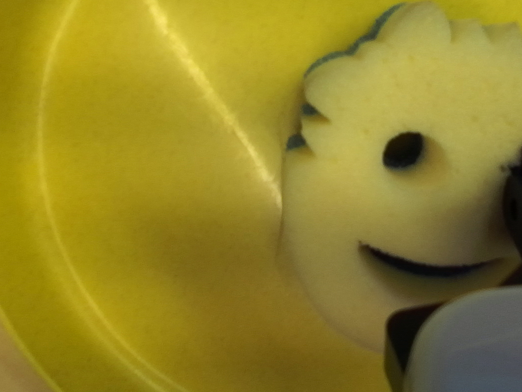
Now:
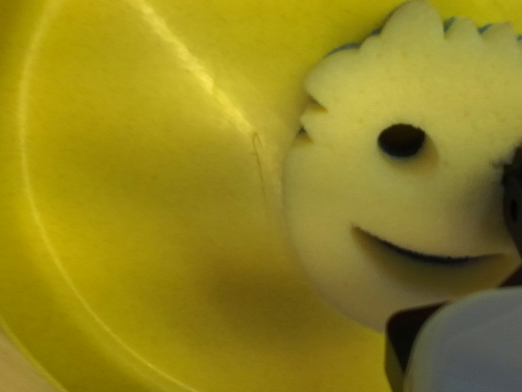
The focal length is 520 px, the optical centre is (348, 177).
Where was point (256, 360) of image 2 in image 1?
[254, 363]
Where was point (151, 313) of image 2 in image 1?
[150, 298]
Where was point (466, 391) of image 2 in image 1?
on the gripper
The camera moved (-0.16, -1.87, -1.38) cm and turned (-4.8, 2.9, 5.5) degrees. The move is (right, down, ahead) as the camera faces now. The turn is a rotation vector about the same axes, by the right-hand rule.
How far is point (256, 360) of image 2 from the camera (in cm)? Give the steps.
Same point in image 1: (254, 363)
Lens distortion: small
Without the rotation = (254, 363) rotated by (4.8, -2.9, -5.5) degrees = (245, 326)
Disparity in y = 326 − 360 = -34 px
Pixels from centre = 326 − 177 = 149 px
Depth = (focal length × move down − pixels from centre × move ahead) ÷ disparity = (520 × (-1.87) − 149 × (-1.38)) ÷ (-34) = (-972.4 − (-205.62)) ÷ (-34) = -766.78 ÷ (-34) = 22.6 cm
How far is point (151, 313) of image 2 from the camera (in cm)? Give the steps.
Same point in image 1: (150, 298)
Lens distortion: small
Without the rotation = (150, 298) rotated by (4.8, -2.9, -5.5) degrees = (134, 274)
Disparity in y = 274 − 313 = -39 px
Pixels from centre = 274 − 177 = 97 px
Depth = (focal length × move down − pixels from centre × move ahead) ÷ disparity = (520 × (-1.87) − 97 × (-1.38)) ÷ (-39) = (-972.4 − (-133.86)) ÷ (-39) = -838.54 ÷ (-39) = 21.5 cm
